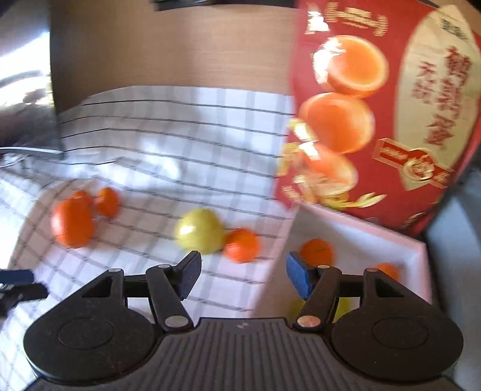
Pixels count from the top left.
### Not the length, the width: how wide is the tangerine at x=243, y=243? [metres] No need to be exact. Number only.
0.04

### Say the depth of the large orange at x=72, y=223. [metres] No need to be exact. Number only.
0.25

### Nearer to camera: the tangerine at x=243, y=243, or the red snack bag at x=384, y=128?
red snack bag

